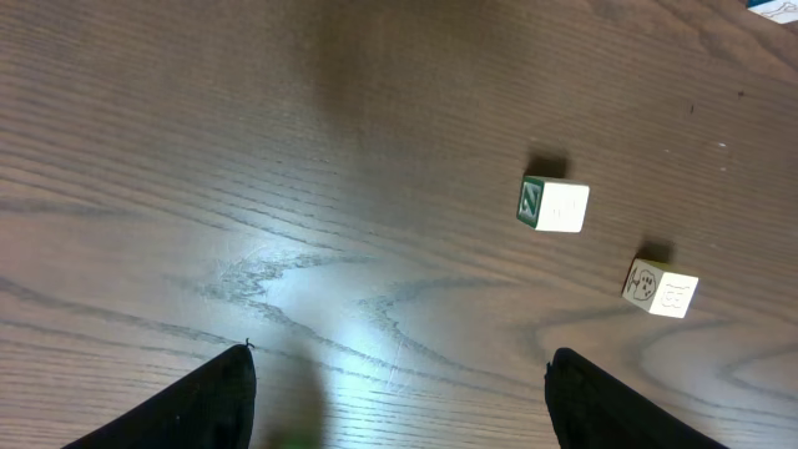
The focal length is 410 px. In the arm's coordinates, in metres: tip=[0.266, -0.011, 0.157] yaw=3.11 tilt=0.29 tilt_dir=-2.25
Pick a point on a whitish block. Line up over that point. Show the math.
Whitish block: at (657, 288)
Spot straight below the gripper: (353, 220)
Offset right in the picture ~ 0.198 m
Offset up in the picture ~ -0.045 m
Picture right, in the arm's axes = (cos(yaw), sin(yaw)) = (cos(3.11), sin(3.11)) = (-1.000, 0.032)
Picture up, in the arm's axes = (-sin(yaw), cos(yaw)) = (-0.032, -1.000)
Move = offset right * picture right + offset up * picture up = 0.198 * (-1.000, 0.032) + (-0.045) * (-0.032, -1.000) = (-0.197, 0.051) m
Goal = tip + move = (0.266, -0.011) + (-0.197, 0.051) = (0.069, 0.040) m
Distance to move = sqrt((-0.197)**2 + 0.051**2) = 0.203 m
Lined up already (within 0.02 m)? 0.203 >= 0.02, so no
